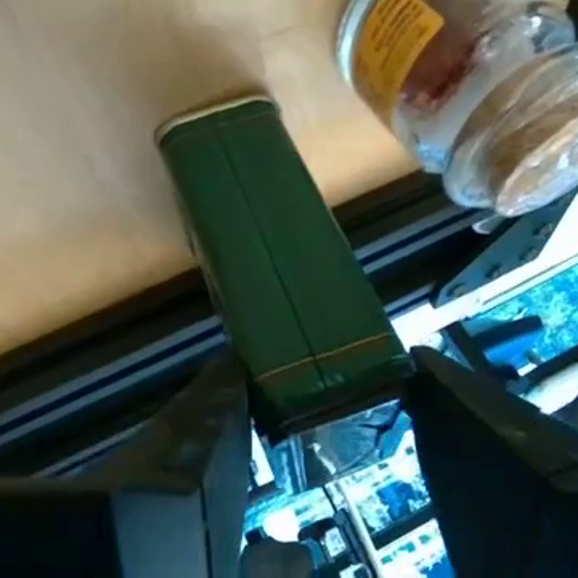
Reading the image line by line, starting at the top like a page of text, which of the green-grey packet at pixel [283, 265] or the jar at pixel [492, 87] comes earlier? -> The jar.
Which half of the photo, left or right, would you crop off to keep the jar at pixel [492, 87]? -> Left.
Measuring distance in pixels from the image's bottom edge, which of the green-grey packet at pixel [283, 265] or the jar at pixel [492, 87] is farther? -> The jar.
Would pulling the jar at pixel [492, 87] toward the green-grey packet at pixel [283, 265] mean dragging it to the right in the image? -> No.
